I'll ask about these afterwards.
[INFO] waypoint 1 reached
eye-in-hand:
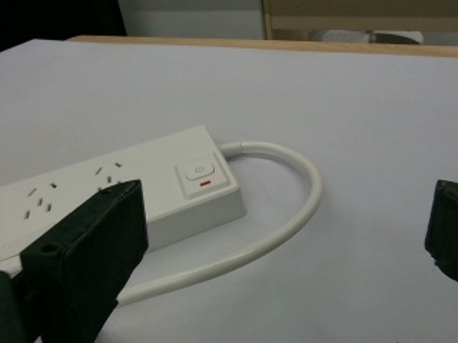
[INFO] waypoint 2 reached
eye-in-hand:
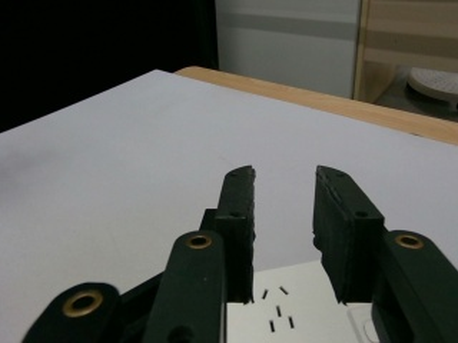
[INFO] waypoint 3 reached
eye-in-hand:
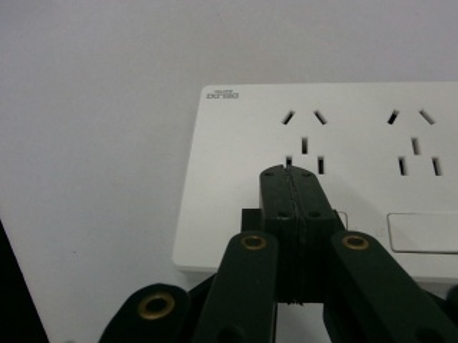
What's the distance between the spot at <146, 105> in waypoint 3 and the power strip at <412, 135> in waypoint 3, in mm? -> They're about 138 mm apart.
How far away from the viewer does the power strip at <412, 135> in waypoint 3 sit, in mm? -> Roughly 119 mm.
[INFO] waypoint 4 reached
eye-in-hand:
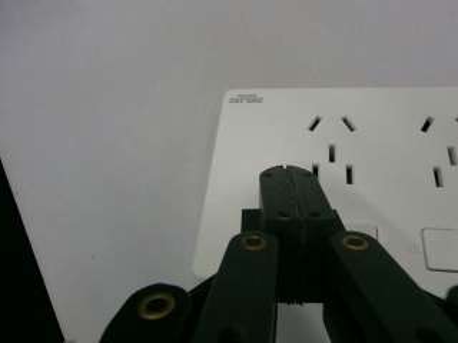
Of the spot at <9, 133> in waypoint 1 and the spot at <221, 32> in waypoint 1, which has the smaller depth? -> The spot at <9, 133> in waypoint 1, I think.
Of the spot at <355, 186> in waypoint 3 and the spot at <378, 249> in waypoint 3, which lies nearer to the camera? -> That would be the spot at <378, 249> in waypoint 3.
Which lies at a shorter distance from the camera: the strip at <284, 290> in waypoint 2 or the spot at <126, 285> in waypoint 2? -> The strip at <284, 290> in waypoint 2 is closest.
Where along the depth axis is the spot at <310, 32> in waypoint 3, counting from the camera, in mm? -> 188 mm or so.
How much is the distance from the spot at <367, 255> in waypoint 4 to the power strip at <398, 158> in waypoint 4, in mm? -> About 64 mm.
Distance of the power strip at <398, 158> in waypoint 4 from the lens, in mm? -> It's about 112 mm away.
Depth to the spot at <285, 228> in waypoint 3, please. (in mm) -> About 77 mm from the camera.
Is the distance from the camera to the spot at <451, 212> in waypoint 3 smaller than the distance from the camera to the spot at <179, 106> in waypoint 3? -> Yep
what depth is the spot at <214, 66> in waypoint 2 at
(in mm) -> It's 1751 mm away.
